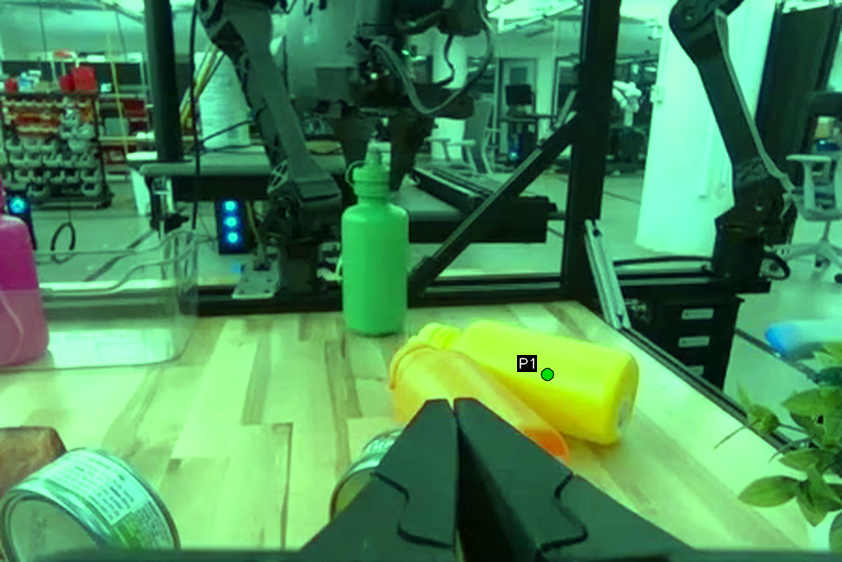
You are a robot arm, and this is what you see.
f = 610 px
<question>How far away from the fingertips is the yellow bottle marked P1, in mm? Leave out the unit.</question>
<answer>359</answer>
